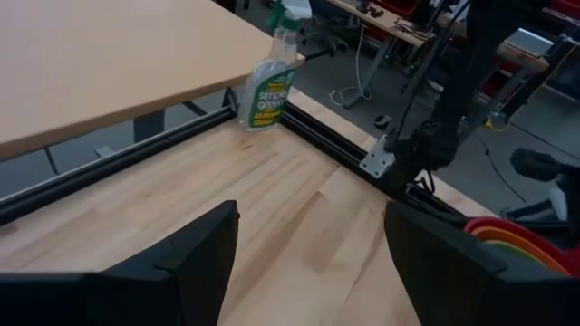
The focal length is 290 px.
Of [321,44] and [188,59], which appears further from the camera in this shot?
[321,44]

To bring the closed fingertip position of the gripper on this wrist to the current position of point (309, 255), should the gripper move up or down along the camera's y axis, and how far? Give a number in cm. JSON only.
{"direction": "down", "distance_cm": 12.3}

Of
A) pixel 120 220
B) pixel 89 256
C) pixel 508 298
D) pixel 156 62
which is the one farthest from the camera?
pixel 156 62

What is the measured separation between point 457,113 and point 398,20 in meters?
2.547

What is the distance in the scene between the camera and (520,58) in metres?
2.303

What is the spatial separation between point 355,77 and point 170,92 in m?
3.270

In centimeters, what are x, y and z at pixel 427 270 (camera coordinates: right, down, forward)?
(3.8, 2.9, 8.2)

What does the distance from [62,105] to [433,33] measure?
2.955 metres

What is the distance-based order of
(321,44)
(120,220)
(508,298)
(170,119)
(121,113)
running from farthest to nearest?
1. (321,44)
2. (170,119)
3. (121,113)
4. (120,220)
5. (508,298)

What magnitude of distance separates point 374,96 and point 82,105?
319.4 cm

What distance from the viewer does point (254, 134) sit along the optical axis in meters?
0.644

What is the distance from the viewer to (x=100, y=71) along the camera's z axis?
56.5cm

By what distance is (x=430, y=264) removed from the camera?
8.0 cm

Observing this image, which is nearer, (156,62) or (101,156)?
(101,156)

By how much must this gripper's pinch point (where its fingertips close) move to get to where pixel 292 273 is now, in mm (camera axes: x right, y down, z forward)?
(-10, 139, 322)

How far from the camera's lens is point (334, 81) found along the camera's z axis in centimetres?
327.3

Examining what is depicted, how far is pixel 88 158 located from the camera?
1.530 feet

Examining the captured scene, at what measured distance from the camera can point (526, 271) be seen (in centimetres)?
6.0

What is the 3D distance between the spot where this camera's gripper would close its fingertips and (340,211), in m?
0.458

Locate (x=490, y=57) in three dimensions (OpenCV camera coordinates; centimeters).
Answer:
(32.8, -18.0, 48.1)

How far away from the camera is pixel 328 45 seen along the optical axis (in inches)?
148.85

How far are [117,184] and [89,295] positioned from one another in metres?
0.475

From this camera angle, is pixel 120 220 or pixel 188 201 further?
pixel 188 201

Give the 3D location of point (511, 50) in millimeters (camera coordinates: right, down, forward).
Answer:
(1738, -918, 2300)

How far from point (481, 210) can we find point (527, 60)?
2.311 m

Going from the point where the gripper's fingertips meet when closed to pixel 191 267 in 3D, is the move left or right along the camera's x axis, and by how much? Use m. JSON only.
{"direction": "left", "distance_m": 0.032}

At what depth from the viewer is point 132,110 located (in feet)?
1.741
